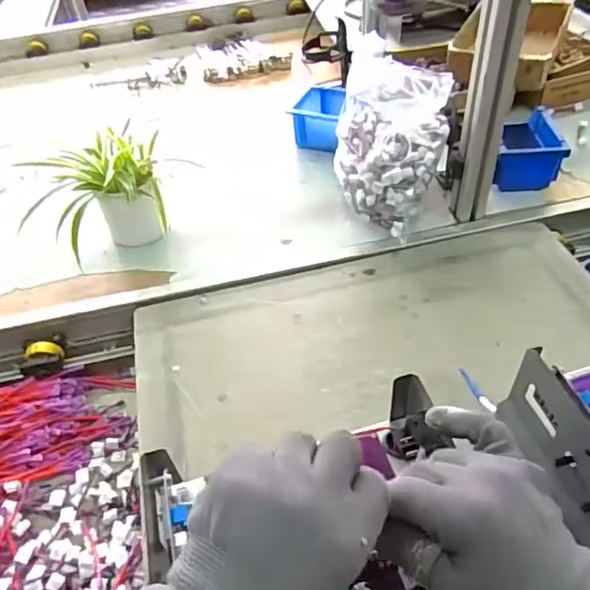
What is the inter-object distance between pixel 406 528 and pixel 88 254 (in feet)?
2.184

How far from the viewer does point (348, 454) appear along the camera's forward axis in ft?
0.892

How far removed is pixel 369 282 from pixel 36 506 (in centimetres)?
49.1

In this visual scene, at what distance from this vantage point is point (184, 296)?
748 millimetres

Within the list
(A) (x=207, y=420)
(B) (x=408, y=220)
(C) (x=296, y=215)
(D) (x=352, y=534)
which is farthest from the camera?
(C) (x=296, y=215)

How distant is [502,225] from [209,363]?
1.501 ft

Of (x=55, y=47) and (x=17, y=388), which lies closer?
(x=17, y=388)

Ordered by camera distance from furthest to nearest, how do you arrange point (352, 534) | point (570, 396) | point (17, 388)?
point (17, 388)
point (570, 396)
point (352, 534)

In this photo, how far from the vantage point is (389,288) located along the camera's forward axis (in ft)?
2.391

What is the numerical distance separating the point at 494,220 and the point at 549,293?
0.157 m

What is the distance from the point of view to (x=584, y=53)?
104.0cm

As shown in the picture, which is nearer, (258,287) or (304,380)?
(304,380)

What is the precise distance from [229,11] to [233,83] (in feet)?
1.095

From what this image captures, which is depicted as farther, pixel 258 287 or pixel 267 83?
pixel 267 83

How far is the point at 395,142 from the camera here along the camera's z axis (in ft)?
2.426

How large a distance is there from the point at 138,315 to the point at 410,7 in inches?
19.17

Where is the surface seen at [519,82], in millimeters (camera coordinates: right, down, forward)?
(382, -362, 937)

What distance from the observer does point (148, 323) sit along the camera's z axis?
71.8cm

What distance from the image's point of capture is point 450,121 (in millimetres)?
769

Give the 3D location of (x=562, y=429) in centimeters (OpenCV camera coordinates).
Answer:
(19.3, 9.8, 39.3)

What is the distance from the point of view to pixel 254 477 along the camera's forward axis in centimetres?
25.4

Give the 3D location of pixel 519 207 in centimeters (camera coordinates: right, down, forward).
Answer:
(33.7, -13.2, 82.1)

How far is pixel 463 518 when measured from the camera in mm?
273
